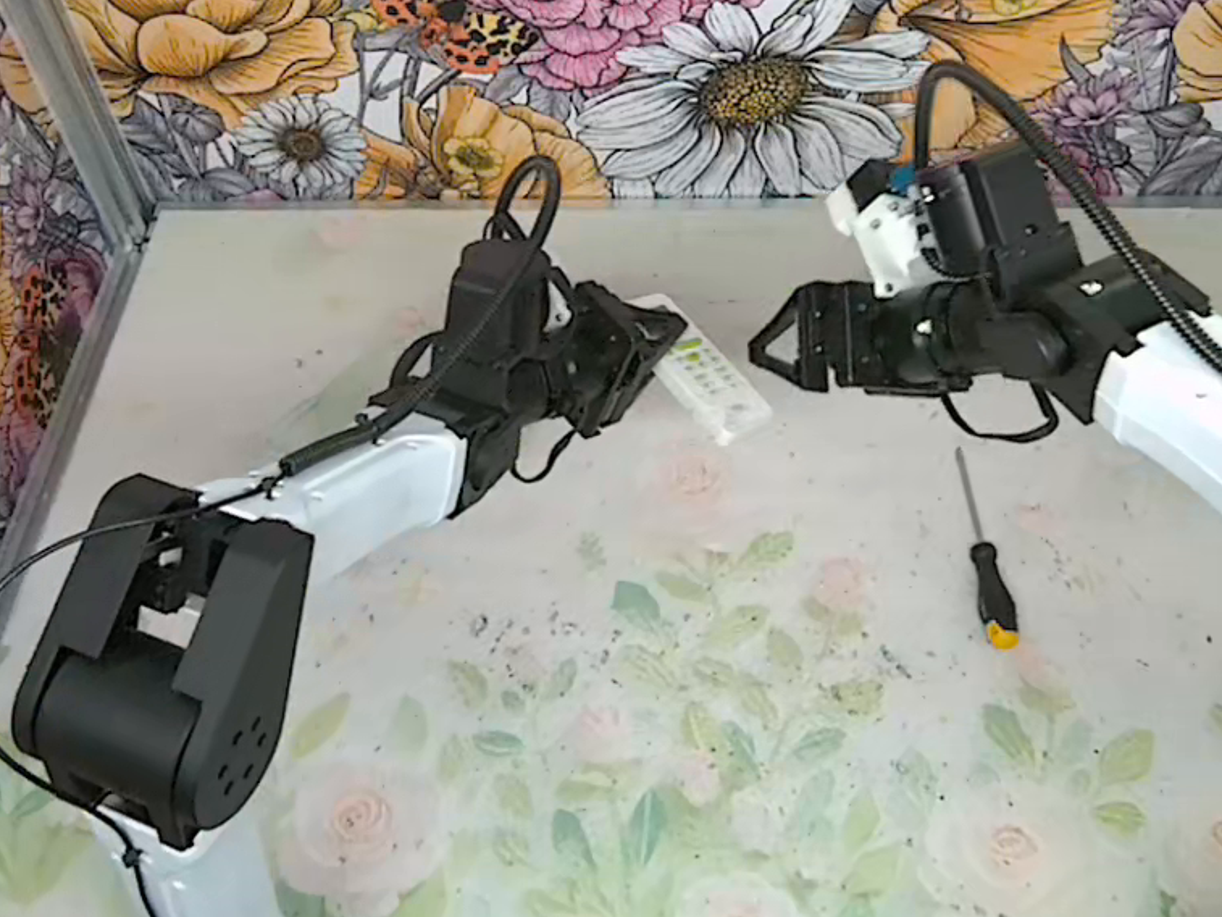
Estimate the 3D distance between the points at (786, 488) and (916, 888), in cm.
32.8
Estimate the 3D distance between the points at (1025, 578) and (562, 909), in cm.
42.8
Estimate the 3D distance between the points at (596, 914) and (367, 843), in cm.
16.7
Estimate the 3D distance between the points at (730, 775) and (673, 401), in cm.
27.1
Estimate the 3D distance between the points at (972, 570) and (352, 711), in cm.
49.1
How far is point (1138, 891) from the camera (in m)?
0.827
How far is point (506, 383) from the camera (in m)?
0.756
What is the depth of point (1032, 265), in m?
0.651
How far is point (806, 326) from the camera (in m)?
0.746
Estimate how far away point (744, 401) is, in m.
0.893
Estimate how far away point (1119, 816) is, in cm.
85.7
